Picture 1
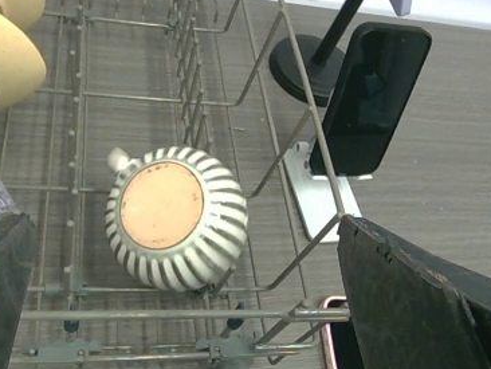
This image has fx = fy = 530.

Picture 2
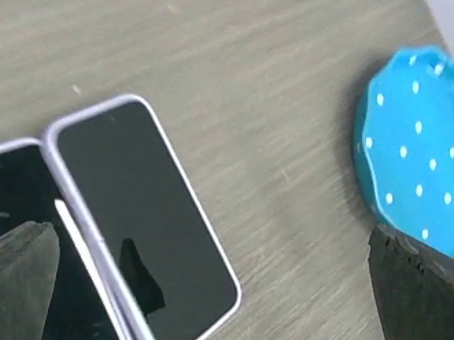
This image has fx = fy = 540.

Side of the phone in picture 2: left.
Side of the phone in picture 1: right.
